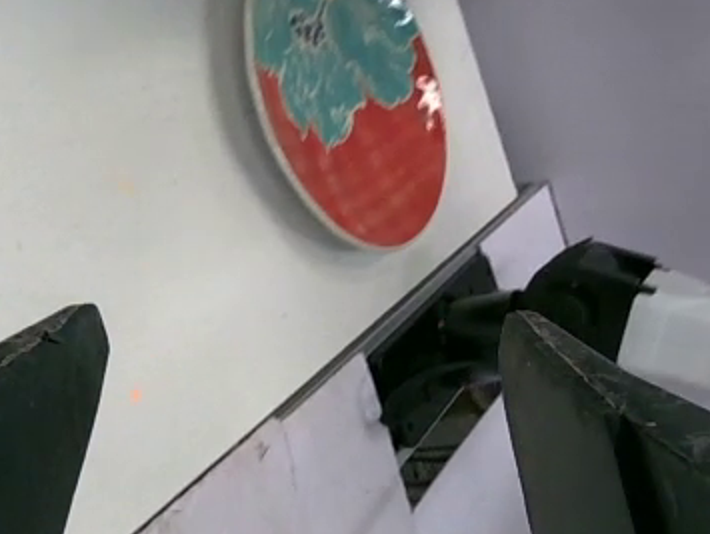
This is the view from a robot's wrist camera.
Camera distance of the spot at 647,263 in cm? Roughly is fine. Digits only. 52
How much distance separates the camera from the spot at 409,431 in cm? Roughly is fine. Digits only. 53
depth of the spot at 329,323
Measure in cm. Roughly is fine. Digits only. 48
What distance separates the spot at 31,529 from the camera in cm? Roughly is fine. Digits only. 12
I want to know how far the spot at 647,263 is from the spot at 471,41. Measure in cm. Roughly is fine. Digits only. 35
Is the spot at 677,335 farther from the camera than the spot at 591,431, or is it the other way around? spot at 677,335
